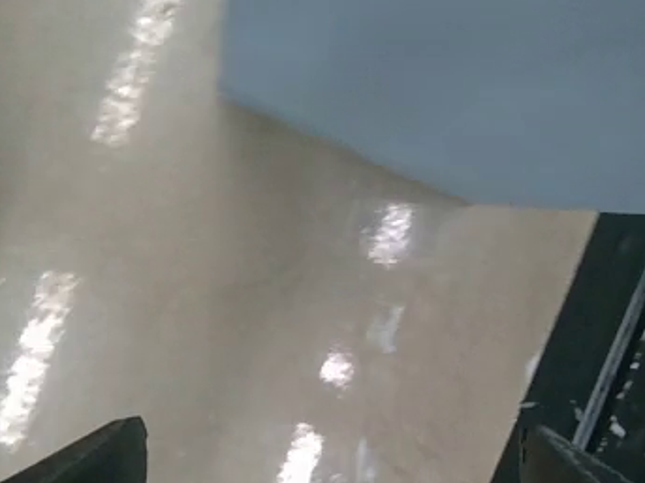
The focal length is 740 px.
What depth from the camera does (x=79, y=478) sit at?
11.2 centimetres

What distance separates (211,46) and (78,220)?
82mm

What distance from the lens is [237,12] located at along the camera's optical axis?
0.936 ft

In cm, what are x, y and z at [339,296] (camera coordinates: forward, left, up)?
(29.7, -0.7, -2.2)

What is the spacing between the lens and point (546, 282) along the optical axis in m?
0.310

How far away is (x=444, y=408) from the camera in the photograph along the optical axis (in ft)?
1.006

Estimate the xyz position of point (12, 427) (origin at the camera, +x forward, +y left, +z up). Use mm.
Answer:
(281, 118, -71)

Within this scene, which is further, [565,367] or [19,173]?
[565,367]

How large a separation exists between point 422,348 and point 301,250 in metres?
0.065

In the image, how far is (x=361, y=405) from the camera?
301mm

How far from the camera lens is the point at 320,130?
0.291 m

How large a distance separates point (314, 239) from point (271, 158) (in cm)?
3.5

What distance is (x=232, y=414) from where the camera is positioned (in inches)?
11.54

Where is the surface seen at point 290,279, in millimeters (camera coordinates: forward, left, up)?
(294, 12, -15)

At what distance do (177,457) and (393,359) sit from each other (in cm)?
9.6

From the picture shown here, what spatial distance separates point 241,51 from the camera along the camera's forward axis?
28.6 cm

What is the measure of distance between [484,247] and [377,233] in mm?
46

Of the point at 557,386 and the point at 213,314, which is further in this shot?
the point at 557,386

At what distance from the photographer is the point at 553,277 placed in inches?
12.22

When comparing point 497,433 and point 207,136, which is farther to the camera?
point 497,433

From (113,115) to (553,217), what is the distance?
7.10 inches
